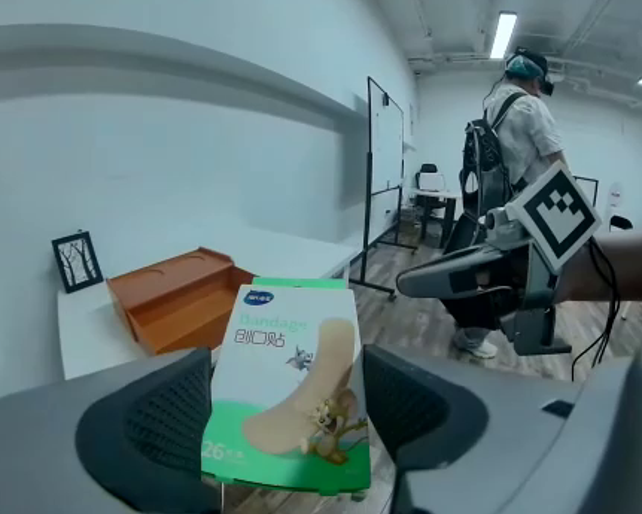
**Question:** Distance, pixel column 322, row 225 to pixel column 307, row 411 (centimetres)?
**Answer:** 178.1

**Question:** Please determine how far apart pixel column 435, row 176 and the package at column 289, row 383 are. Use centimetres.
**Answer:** 376.2

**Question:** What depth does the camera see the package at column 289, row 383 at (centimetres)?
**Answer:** 8.6

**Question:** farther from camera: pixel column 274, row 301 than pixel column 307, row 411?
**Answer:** Yep

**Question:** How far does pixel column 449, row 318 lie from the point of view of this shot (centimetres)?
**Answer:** 176.9

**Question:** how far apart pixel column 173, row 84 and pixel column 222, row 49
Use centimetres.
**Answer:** 23.5

